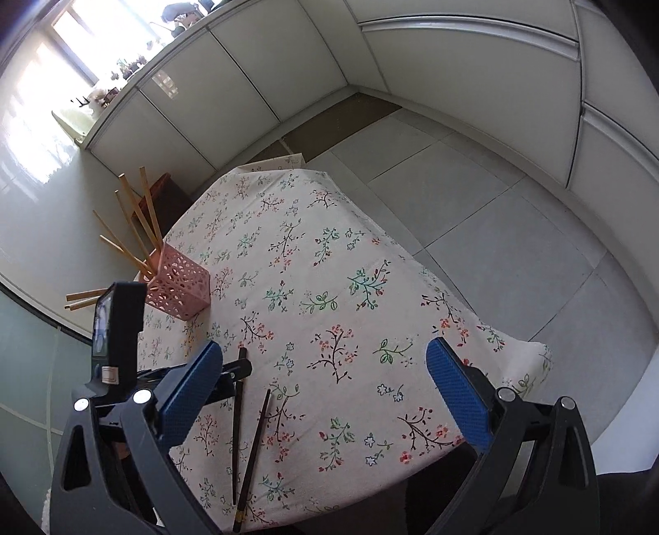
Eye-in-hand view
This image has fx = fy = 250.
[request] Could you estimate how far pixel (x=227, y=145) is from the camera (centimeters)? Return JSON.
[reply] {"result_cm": 106.2}
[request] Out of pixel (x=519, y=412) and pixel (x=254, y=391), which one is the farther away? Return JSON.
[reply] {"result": "pixel (x=254, y=391)"}
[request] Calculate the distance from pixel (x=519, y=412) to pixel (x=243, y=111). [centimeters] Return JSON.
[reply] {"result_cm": 128.7}
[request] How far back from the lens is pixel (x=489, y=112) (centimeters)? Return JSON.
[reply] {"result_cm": 41.7}
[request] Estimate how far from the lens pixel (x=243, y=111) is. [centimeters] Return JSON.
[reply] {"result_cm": 96.8}
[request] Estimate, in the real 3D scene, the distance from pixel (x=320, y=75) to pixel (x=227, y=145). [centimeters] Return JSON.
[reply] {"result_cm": 56.9}
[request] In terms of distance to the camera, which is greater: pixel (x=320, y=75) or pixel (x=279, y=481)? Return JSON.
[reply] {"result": "pixel (x=320, y=75)"}
